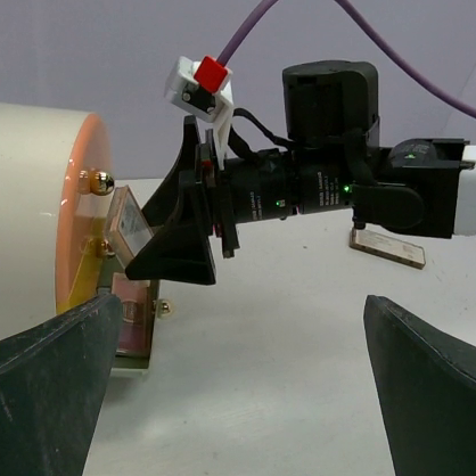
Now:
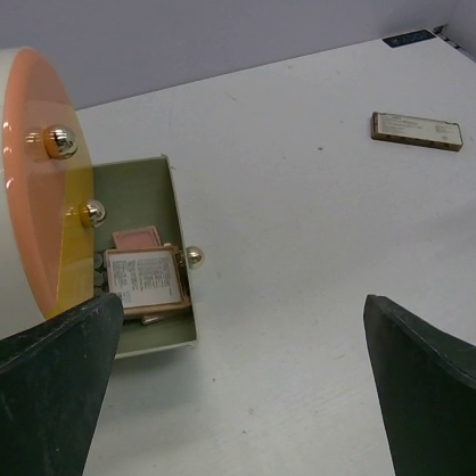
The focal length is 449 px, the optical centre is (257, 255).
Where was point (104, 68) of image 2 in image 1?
[131, 152]
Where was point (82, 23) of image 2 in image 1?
[123, 113]
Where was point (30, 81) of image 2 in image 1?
[91, 135]
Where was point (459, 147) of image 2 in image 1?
[422, 266]
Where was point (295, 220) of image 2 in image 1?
[274, 300]
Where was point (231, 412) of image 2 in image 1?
[191, 457]
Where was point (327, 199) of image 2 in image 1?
[304, 288]
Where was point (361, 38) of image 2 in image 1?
hidden
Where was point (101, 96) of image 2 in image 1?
[123, 173]
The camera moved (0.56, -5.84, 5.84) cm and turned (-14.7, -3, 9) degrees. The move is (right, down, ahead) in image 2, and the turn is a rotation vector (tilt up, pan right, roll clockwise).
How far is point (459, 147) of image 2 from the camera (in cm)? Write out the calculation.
Same point in image 1: (422, 266)
Lens distortion: small
With the camera's turn undone = (422, 266) rotated by (14.7, 3, -9) degrees = (446, 118)
Parallax in y = 118 - 147 = -29 px
Pixels from centre = 118 - 255 = -137 px
Depth = (focal length · move down - pixels from centre · move ahead) / parallax = (449 · (-5.84) - (-137) · 5.84) / (-29) = (-2622.16 - (-800.08)) / (-29) = -1822.08 / (-29) = 62.8 cm
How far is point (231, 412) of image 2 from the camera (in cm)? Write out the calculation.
Same point in image 1: (191, 457)
Lens distortion: small
With the camera's turn undone = (191, 457) rotated by (14.7, 3, -9) degrees = (240, 335)
Parallax in y = 335 - 412 = -77 px
Pixels from centre = 335 - 255 = 80 px
Depth = (focal length · move down - pixels from centre · move ahead) / parallax = (449 · (-5.84) - 80 · 5.84) / (-77) = (-2622.16 - 467.2) / (-77) = -3089.36 / (-77) = 40.1 cm
